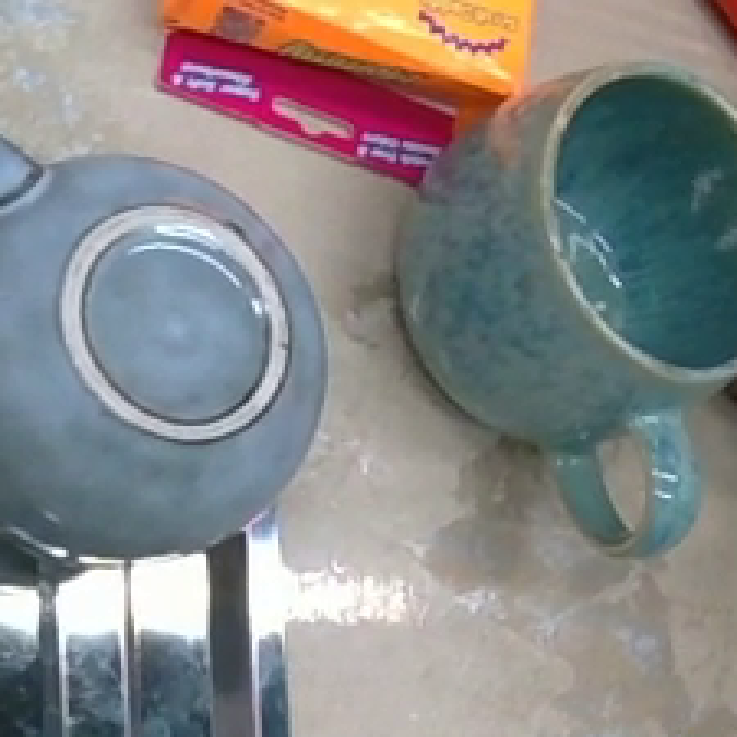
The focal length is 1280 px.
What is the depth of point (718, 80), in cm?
48.6
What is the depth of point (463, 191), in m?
0.359
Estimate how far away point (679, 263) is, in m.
0.417
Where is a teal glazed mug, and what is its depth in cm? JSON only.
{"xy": [614, 165], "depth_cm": 41.7}
